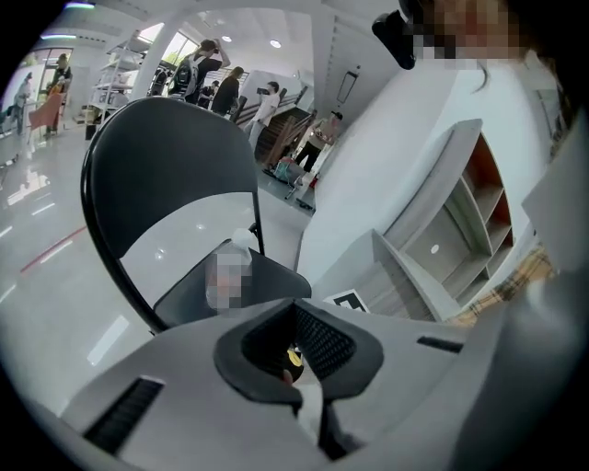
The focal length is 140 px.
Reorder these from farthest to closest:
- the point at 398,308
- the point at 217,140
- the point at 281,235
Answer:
the point at 281,235
the point at 398,308
the point at 217,140

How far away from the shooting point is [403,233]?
1.349 ft

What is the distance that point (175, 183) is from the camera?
17.6 centimetres

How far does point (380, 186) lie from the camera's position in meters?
0.557

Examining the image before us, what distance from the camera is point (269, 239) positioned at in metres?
1.367

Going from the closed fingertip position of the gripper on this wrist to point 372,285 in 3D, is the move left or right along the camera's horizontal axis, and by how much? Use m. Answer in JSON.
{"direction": "right", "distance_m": 0.277}

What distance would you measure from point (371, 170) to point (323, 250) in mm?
569

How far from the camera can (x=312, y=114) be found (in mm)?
3589

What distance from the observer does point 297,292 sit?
1.596ft

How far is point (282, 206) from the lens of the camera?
1642 millimetres

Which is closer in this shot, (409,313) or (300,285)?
(409,313)

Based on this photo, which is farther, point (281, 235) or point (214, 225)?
point (281, 235)

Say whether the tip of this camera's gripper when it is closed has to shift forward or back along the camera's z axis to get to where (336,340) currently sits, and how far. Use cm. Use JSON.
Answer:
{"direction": "back", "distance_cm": 4.8}

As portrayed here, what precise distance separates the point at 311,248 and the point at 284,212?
0.740m

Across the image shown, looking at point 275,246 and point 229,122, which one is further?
point 275,246

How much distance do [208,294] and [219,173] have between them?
11.40 inches

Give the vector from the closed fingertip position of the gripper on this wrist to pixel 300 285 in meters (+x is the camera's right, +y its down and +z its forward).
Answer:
(0.020, 0.150, 0.407)

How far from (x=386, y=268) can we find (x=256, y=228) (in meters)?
0.493

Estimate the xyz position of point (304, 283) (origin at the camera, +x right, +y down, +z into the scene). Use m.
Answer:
(0.044, 0.202, 0.533)

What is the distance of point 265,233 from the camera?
4.671 ft

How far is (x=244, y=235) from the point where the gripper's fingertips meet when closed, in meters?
0.153

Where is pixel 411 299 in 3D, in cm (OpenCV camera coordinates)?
(31.0, 17.3, 27.6)

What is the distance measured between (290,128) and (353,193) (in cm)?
305.0

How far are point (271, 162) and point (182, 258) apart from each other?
9.585 ft

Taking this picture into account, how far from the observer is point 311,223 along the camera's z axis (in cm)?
156.6

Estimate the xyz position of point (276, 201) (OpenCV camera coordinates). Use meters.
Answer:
(-0.199, -0.388, 1.625)

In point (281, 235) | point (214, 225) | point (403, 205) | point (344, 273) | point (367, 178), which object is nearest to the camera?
point (403, 205)
